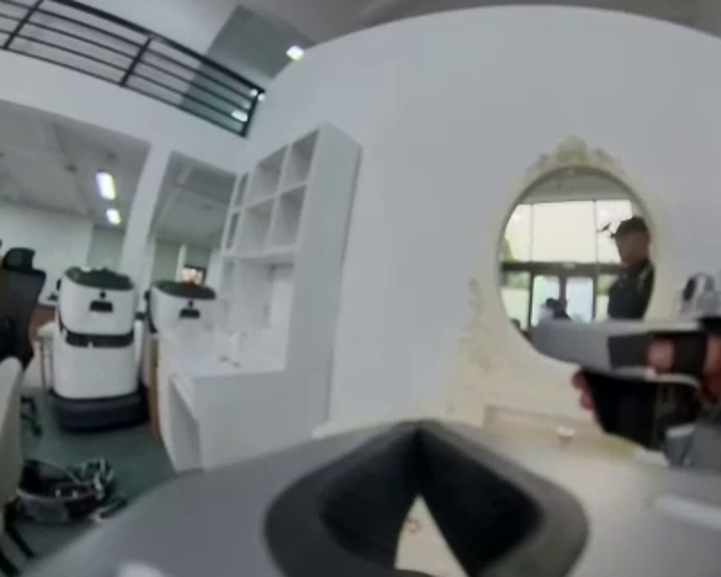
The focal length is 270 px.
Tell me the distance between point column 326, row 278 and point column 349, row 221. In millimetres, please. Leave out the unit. 308
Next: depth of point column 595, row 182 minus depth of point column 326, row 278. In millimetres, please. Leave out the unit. -660
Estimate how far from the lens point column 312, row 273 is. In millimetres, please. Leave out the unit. 1164
